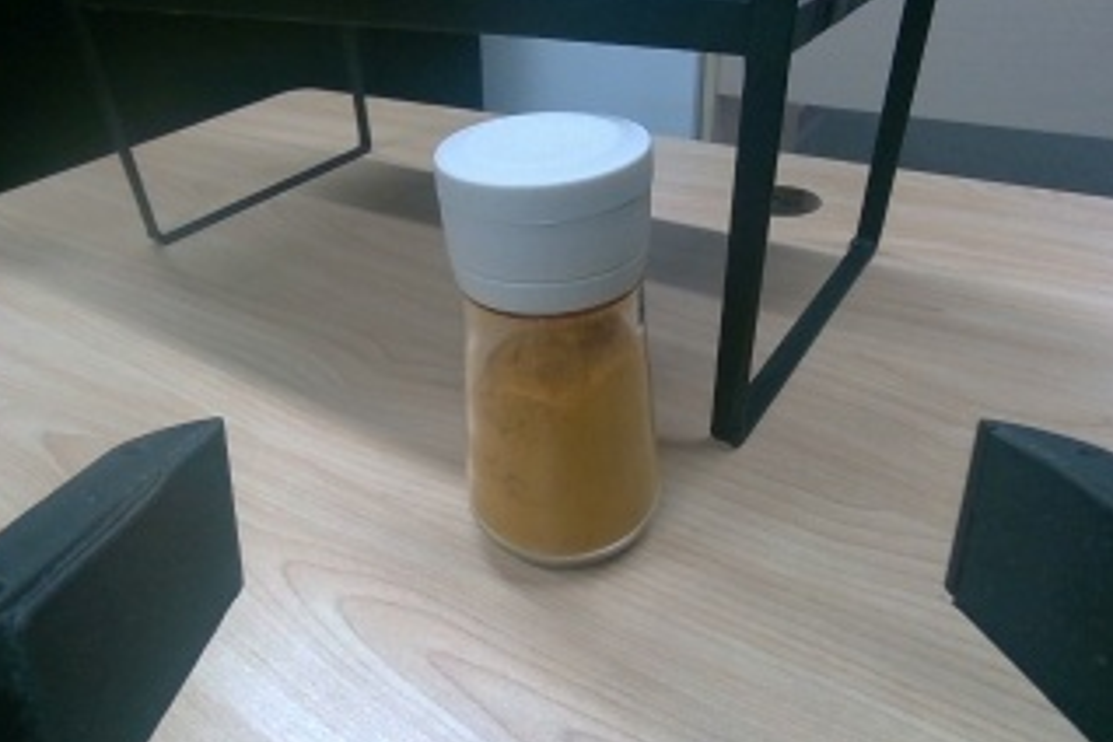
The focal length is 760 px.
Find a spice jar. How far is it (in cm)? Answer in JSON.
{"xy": [547, 173], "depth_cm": 20.3}
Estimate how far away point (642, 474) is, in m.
0.274
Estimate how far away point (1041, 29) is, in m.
1.329
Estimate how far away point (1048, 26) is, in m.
1.323
